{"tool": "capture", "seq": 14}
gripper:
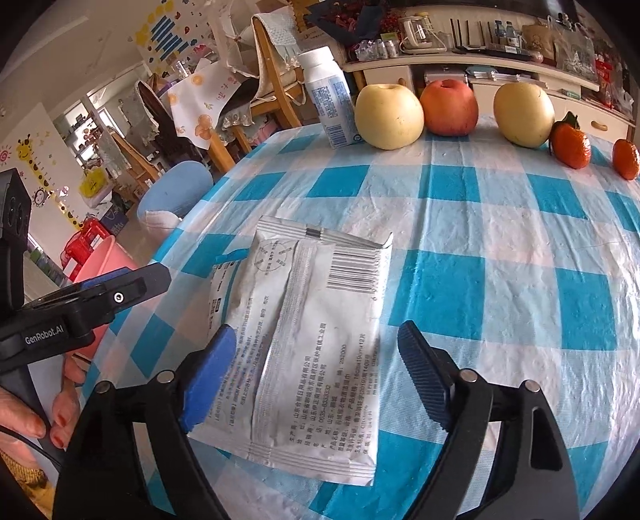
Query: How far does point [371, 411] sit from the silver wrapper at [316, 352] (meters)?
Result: 0.038
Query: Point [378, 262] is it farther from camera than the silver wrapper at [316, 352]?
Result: yep
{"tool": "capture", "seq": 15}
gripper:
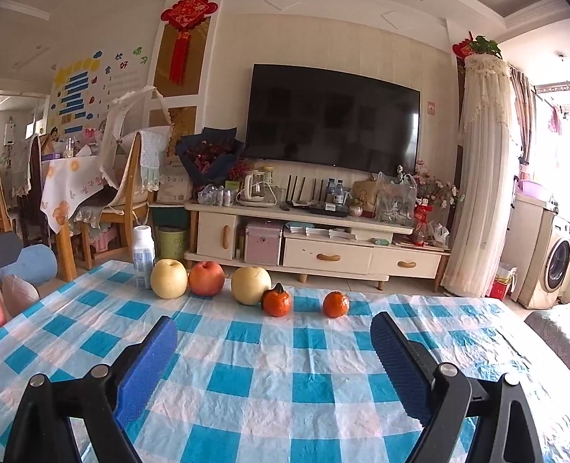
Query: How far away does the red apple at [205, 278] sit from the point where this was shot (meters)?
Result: 0.484
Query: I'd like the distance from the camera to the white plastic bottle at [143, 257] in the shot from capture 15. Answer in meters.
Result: 0.468
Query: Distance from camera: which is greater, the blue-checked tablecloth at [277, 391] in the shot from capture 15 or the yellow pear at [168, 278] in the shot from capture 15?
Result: yellow pear
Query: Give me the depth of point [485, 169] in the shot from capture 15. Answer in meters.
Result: 1.261
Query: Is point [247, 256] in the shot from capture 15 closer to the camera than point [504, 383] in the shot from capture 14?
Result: nope
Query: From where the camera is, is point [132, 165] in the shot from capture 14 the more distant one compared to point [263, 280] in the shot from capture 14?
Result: yep
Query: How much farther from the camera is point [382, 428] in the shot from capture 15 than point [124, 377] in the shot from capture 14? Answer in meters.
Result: 0.050
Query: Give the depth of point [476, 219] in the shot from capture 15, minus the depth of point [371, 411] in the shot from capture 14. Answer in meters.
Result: 1.251
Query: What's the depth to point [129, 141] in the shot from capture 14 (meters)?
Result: 1.246
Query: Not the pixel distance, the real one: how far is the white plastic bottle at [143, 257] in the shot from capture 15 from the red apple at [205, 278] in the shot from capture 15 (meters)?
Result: 0.143
